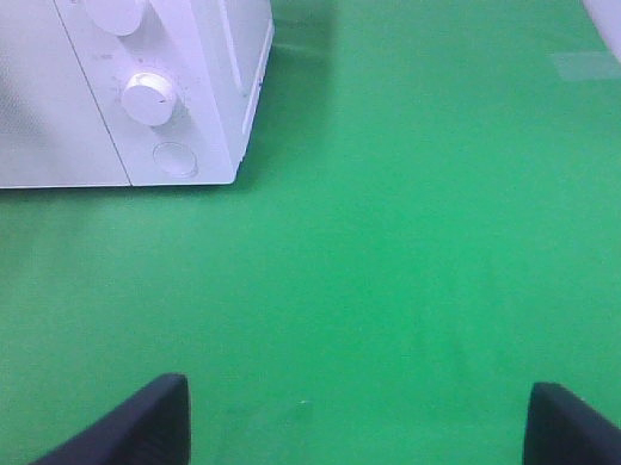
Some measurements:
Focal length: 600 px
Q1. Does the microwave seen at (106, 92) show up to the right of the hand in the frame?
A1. Nope.

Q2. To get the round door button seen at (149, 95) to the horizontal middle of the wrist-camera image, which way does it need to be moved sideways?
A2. Right.

